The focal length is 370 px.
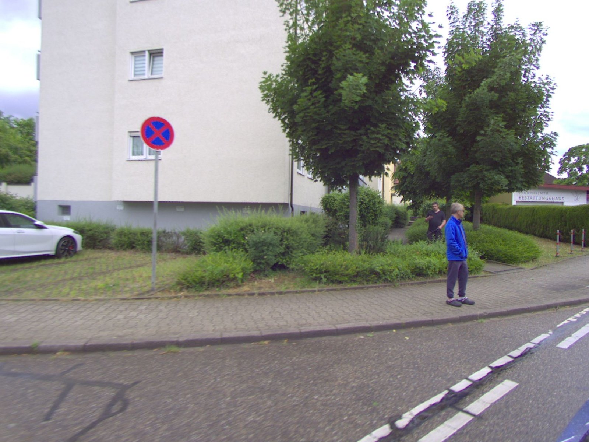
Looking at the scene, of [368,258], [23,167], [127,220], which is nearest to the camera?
[368,258]

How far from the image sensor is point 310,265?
717 cm

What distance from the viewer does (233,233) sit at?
8.23 m

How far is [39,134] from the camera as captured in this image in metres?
15.4

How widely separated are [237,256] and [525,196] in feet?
103

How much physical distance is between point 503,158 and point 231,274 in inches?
382

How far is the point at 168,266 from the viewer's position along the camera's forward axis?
9.39 metres

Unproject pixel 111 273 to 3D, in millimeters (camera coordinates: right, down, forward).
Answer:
(-4262, 1169, 8708)

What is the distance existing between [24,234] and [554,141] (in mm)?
15992

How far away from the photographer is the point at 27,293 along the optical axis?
6.67 m

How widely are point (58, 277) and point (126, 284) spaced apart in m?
2.06

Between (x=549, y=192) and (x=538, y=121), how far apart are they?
2339 centimetres

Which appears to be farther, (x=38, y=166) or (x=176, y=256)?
(x=38, y=166)

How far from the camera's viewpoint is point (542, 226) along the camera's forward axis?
22.4 m

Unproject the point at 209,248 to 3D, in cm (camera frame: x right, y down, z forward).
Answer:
(-194, 60, 841)

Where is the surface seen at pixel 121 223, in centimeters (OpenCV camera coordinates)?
(-656, 8, 1417)

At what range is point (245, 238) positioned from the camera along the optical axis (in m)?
7.79

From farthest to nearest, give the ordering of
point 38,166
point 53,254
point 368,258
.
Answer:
1. point 38,166
2. point 53,254
3. point 368,258

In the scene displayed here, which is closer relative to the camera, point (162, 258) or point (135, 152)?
point (162, 258)

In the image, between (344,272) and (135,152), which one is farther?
(135,152)

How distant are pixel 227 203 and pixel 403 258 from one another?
676 cm

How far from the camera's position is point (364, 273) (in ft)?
24.1

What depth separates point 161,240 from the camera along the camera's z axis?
12.5m
